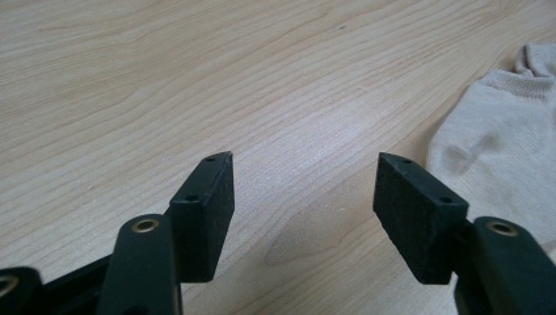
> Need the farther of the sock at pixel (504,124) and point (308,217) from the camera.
sock at pixel (504,124)
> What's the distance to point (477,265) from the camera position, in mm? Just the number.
59
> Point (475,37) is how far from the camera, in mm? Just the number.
215
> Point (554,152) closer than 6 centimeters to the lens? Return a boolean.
False
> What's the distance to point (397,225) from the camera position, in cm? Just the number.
8.7
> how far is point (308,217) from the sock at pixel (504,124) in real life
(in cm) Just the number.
13.2
